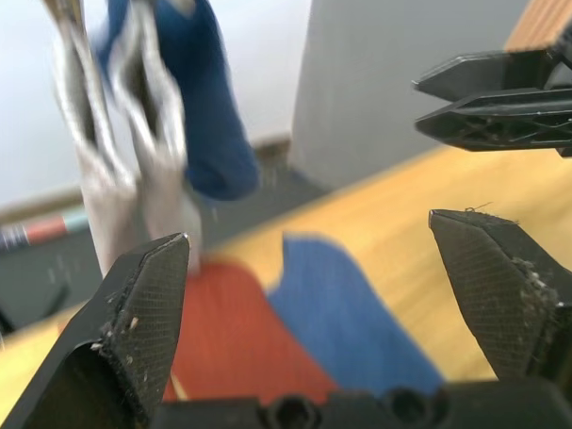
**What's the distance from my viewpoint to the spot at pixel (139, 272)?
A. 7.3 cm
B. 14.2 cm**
A

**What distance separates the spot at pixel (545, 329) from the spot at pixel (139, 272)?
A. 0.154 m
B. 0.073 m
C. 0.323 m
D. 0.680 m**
B

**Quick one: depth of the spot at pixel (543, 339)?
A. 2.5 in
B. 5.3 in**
A

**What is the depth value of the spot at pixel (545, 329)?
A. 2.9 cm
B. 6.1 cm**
B

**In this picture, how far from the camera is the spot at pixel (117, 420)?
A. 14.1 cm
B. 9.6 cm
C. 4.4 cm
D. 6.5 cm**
D

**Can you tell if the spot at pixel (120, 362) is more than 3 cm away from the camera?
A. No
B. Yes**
B

